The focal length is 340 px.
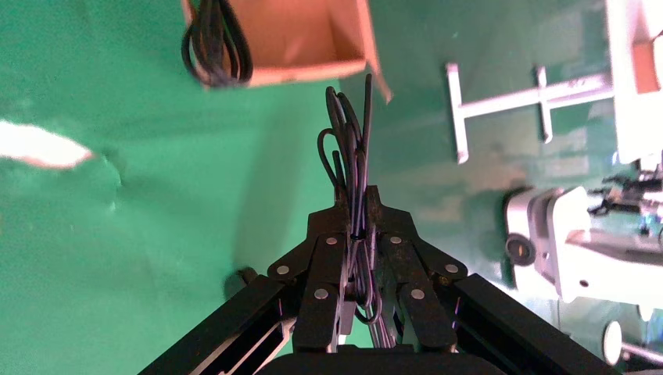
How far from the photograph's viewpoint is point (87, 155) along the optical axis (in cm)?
29.1

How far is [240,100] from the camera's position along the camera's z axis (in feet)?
1.202

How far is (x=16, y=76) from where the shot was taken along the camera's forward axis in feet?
0.877

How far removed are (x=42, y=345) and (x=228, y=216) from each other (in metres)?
0.181

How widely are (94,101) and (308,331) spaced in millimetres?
317

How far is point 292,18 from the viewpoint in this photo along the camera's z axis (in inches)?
15.76

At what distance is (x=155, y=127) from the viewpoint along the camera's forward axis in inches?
12.62

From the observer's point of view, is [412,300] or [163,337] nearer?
[412,300]

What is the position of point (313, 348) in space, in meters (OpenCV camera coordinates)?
(-0.004, 0.034, 0.073)

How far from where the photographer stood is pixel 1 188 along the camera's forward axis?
0.861 ft

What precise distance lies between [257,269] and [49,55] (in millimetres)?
267

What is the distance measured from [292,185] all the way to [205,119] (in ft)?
0.388

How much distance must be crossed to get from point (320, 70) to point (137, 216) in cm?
23.2

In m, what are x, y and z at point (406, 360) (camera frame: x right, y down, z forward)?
(0.014, 0.032, 0.065)

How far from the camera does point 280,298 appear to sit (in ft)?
0.310

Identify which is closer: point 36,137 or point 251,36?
point 36,137

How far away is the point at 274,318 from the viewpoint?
0.093 metres

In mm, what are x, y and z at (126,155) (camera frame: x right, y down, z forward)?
(-188, -33, 308)

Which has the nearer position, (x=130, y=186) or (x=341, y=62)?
(x=130, y=186)

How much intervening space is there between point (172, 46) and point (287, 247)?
0.787 feet

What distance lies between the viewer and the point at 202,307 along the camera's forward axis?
1.125 feet

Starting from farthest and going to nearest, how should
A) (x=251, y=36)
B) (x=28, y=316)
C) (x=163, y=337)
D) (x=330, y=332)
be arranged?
(x=251, y=36) → (x=163, y=337) → (x=28, y=316) → (x=330, y=332)

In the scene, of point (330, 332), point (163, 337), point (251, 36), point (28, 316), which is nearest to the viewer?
point (330, 332)
